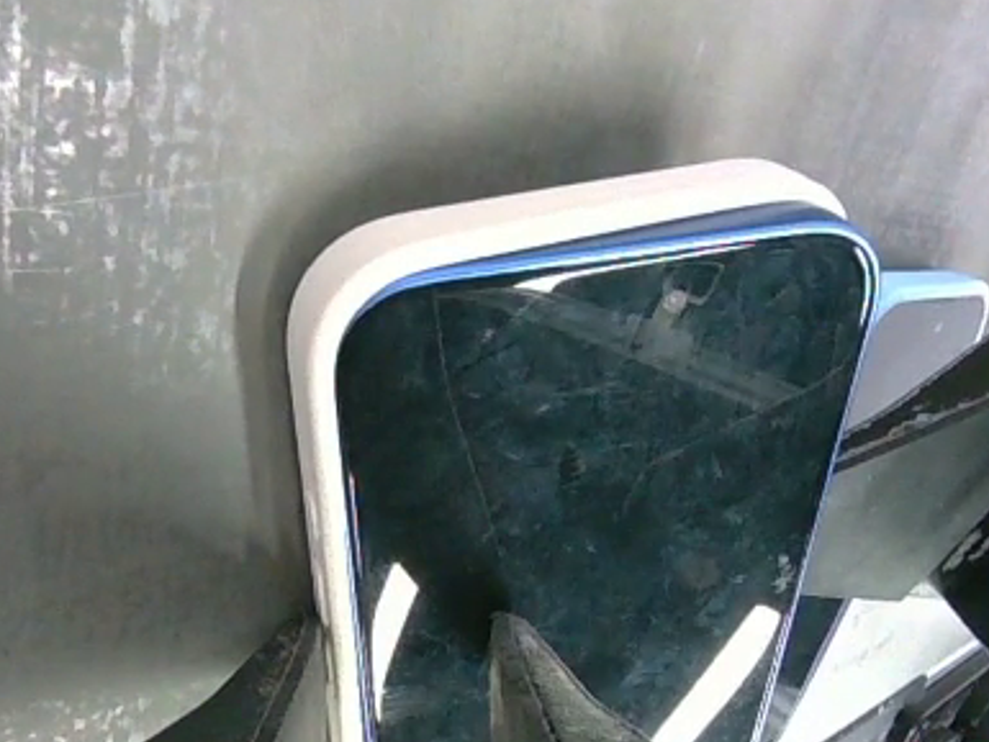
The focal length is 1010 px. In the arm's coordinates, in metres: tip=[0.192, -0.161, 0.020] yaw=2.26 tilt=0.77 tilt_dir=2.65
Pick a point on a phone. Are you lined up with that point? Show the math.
Phone: pixel (571, 396)
Where the gripper would land if lowered vertically: (404, 644)
Error right in the image: about 0.016 m
Error up in the image: about 0.041 m
Image right, in the arm's axes = (cos(yaw), sin(yaw)) = (cos(2.26), sin(2.26)) = (-0.636, 0.772)
Image up, in the arm's axes = (-sin(yaw), cos(yaw)) = (-0.772, -0.636)
Move = error right * image right + error up * image up = 0.016 * (-0.636, 0.772) + 0.041 * (-0.772, -0.636) = (-0.042, -0.014) m
New position = tip + move = (0.192, -0.161) + (-0.042, -0.014) = (0.150, -0.175) m
Length of the move = sqrt((-0.042)^2 + (-0.014)^2) = 0.044 m
Lined up (within 0.02 m)? 0.044 >= 0.02, so no
